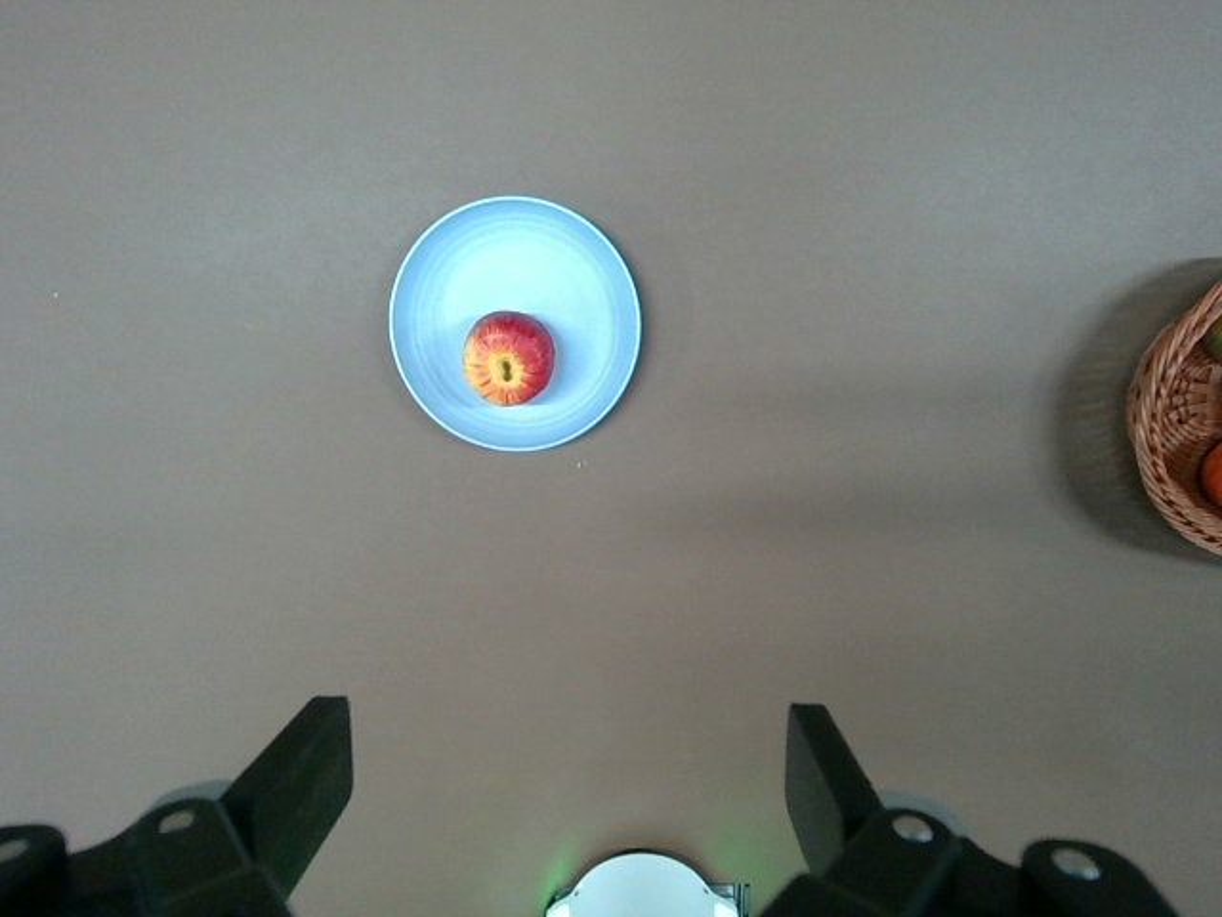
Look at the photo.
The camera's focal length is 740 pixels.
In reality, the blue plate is 19.9 cm wide.
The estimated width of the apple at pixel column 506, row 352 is 6.8 cm.
